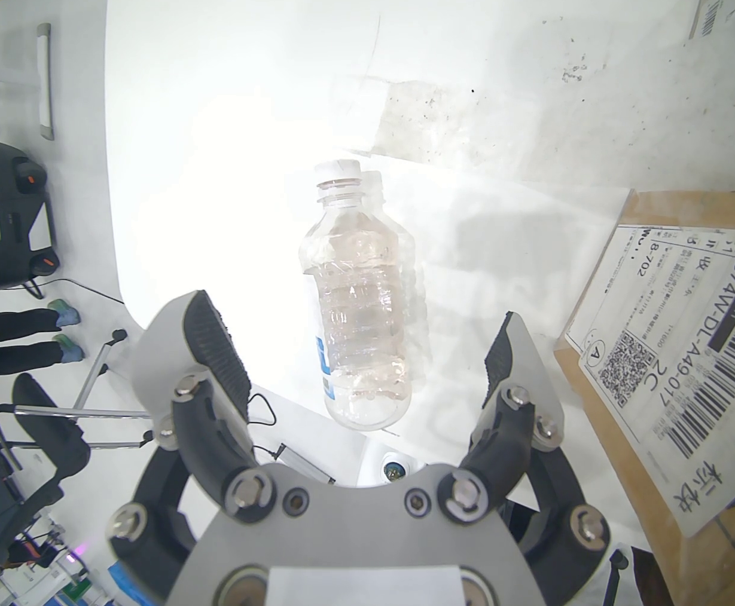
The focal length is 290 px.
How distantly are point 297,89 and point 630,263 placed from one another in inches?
9.29

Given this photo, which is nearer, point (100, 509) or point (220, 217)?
point (220, 217)

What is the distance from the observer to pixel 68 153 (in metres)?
1.096

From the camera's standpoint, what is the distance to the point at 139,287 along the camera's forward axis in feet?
1.069

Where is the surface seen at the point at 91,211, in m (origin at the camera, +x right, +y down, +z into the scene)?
(-1.217, -0.402, 1.159)

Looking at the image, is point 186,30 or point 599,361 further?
point 186,30

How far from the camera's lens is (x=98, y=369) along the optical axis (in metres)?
1.256

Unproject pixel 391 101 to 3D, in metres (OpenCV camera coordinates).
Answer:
(0.016, -0.133, 0.184)

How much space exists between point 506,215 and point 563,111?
0.064 metres

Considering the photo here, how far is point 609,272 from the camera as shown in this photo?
15.8 cm

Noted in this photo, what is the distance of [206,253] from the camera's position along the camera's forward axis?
0.277 metres

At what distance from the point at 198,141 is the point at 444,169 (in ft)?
0.698

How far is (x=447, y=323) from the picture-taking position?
0.223 metres

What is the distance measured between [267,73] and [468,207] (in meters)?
0.179

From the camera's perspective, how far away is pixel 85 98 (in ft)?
3.202

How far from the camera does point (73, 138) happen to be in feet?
3.475

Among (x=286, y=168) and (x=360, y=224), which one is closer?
(x=360, y=224)
